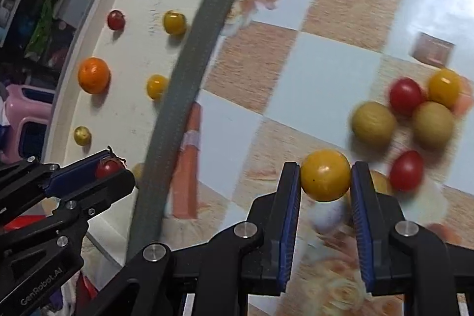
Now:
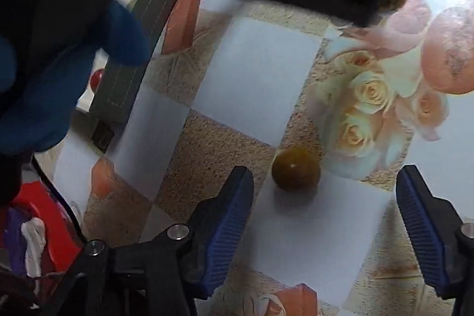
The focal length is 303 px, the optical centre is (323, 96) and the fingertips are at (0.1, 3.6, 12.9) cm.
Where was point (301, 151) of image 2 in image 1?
out of view
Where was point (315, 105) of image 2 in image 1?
[300, 295]
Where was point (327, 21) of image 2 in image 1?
[310, 229]
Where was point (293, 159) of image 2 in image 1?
out of view
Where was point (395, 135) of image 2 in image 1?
out of view
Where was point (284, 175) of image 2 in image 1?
out of view
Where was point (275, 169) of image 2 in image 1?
out of view
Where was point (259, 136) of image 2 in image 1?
[259, 306]
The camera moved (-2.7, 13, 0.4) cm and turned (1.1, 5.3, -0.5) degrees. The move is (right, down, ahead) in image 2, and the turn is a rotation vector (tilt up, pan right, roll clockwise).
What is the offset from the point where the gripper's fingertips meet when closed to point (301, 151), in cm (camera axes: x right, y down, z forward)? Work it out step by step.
Same point in image 1: out of view, so can't triangulate
Depth by eye ≈ 14.0 cm
Right of the camera = (x - centre x) · depth / focal length = (301 - 323) · 14.0 / 303 = -1.0 cm
Down from the camera = (y - centre y) · depth / focal length = (151 - 96) · 14.0 / 303 = 2.5 cm
Offset = (right, down, depth) - fingertips = (-1.0, 2.5, 14.0) - (0.1, 3.6, 12.9) = (-1.1, -1.1, 1.1) cm
Between the fingers? maybe
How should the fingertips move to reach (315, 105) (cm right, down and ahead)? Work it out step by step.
Same point in image 1: (300, 295)
Lens distortion: too large to triangulate
Depth by eye ≈ 15.9 cm
Right of the camera = (x - centre x) · depth / focal length = (315 - 323) · 15.9 / 303 = -0.4 cm
Down from the camera = (y - centre y) · depth / focal length = (105 - 96) · 15.9 / 303 = 0.5 cm
Offset = (right, down, depth) - fingertips = (-0.4, 0.5, 15.9) - (0.1, 3.6, 12.9) = (-0.5, -3.1, 3.0) cm
Between the fingers? no
